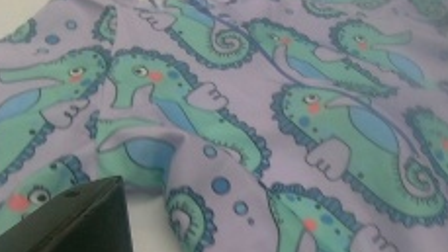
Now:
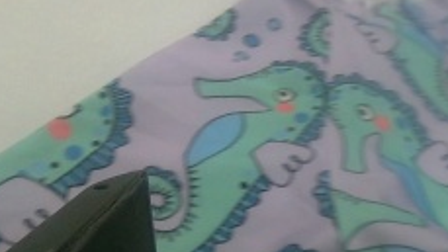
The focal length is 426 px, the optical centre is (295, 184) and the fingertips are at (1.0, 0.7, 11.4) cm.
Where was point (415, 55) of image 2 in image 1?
[191, 27]
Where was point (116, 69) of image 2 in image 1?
out of view
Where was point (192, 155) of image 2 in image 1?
out of view
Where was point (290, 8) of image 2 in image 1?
[84, 11]
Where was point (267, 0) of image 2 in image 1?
[63, 8]
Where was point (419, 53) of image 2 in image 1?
[195, 26]
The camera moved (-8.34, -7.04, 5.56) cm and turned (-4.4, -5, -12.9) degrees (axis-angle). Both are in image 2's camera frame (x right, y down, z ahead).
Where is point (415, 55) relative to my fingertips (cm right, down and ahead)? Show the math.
Same point in image 1: (191, 27)
Lens distortion: small
Corrected for the turn = (191, 27) rotated by (4.4, 5, 12.9) degrees = (268, -24)
Disparity in x = 268 − 415 = -147 px
Pixels from centre = 268 − 295 = -27 px
Depth = (focal length × move right − pixels from centre × move ahead) / disparity = (426 × (-8.34) − (-27) × 5.56) / (-147) = (-3552.84 − (-150.12)) / (-147) = -3402.72 / (-147) = 23.1 cm
Right of the camera = (x − centre x) × depth / focal length = (415 − 295) × 23.1 / 426 = 6.5 cm
Down from the camera = (y − centre y) × depth / focal length = (55 − 184) × 23.1 / 426 = -7.0 cm
From the fingertips = (right, down, depth) − fingertips = (6.5, -7.0, 23.1) − (1.0, 0.7, 11.4) = (5.5, -7.7, 11.7) cm
Between the fingers? no
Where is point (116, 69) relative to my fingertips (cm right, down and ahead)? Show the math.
Same point in image 1: out of view, so can't triangulate
Depth ≈ 18.8 cm
Right of the camera = (x − centre x) × depth / focal length = (116 − 295) × 18.8 / 426 = -7.9 cm
Down from the camera = (y − centre y) × depth / focal length = (69 − 184) × 18.8 / 426 = -5.1 cm
From the fingertips = (right, down, depth) − fingertips = (-7.9, -5.1, 18.8) − (1.0, 0.7, 11.4) = (-8.9, -5.8, 7.4) cm
Between the fingers? no
